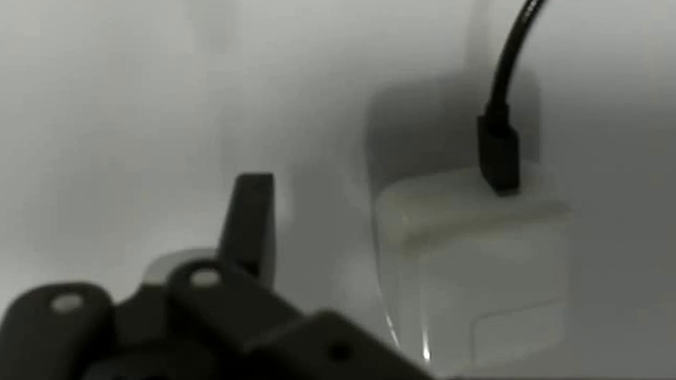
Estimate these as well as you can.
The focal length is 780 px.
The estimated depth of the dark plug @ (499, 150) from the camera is eighteen centimetres.
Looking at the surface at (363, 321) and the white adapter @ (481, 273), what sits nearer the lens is the white adapter @ (481, 273).
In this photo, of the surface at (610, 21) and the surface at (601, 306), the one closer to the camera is the surface at (610, 21).
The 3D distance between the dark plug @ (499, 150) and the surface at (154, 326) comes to ten centimetres.
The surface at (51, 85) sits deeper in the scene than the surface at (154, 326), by six centimetres.
